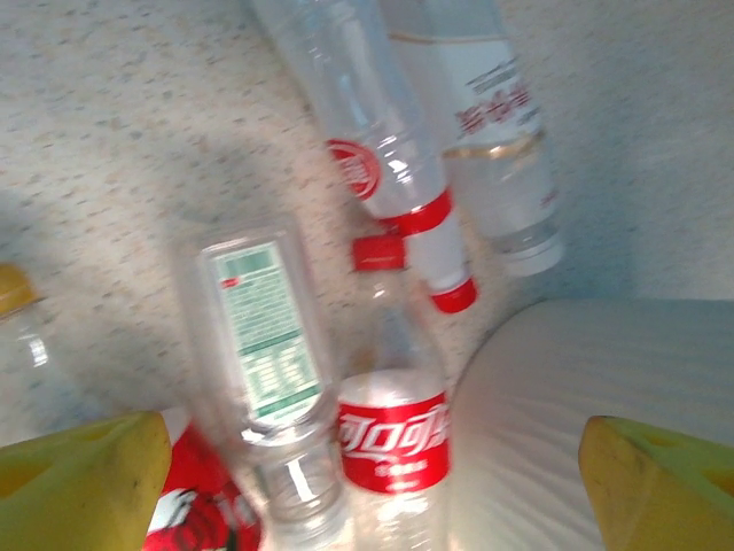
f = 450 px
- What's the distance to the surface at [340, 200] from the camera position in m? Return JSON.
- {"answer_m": 0.262}
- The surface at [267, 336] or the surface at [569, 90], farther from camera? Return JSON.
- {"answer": "surface at [569, 90]"}
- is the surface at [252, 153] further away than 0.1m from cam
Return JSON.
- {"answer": true}
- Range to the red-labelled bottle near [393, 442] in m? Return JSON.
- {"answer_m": 0.216}
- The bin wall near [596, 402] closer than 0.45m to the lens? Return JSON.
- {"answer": true}
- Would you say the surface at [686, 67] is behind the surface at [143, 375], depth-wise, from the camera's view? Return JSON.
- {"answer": true}
